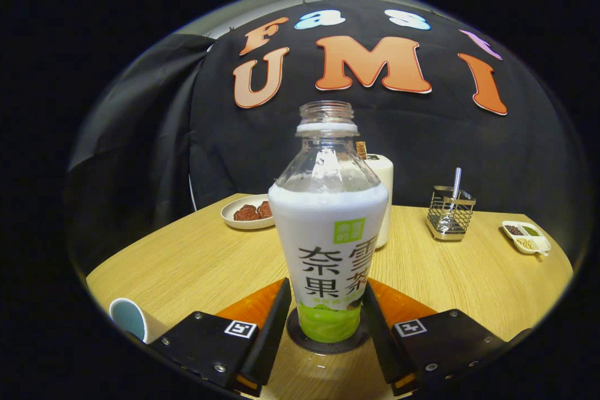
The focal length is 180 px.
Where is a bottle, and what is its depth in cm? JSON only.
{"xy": [328, 195], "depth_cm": 6.5}
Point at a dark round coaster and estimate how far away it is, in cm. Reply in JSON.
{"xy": [350, 342], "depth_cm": 10.9}
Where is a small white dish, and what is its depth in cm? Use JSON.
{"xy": [254, 200], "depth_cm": 45.5}
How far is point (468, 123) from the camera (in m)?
0.34
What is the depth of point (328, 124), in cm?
7.2
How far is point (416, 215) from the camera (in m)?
0.36
